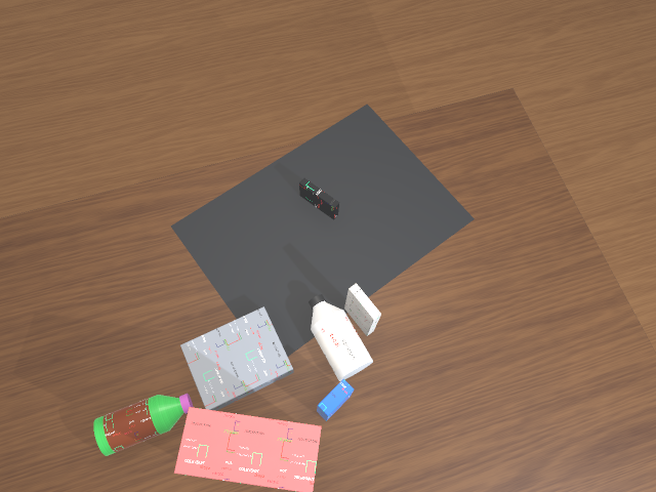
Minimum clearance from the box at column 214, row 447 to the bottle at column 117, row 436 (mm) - 36 millimetres
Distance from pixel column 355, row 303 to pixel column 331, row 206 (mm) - 208 millimetres
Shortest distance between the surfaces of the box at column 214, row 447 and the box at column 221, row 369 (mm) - 14 millimetres
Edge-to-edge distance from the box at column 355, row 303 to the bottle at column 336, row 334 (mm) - 11 millimetres
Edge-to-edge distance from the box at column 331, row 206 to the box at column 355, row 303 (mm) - 173 millimetres
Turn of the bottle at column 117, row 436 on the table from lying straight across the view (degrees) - 22°
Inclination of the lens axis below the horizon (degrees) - 68°
